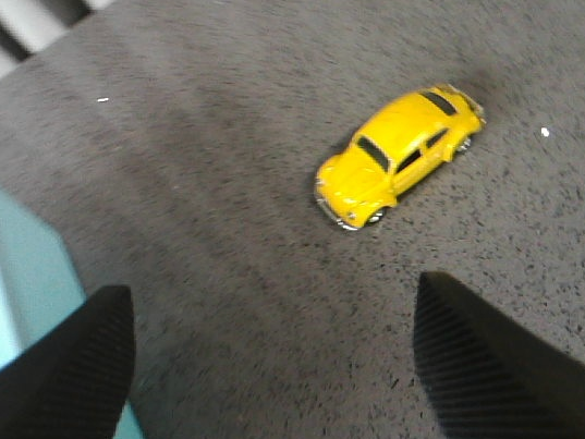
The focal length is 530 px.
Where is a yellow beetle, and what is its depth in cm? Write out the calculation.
Location: (416, 134)
Edge pixels: (325, 210), (466, 94)
Apparent size = √((466 - 325)² + (210 - 94)²) = 183 px
Real size ≈ 11.5 cm
Depth = focal length × real size / apparent size = 530 × 11.5 / 183 = 33.3 cm
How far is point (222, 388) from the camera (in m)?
0.316
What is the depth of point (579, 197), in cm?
30.4
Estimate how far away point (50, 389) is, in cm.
7.4
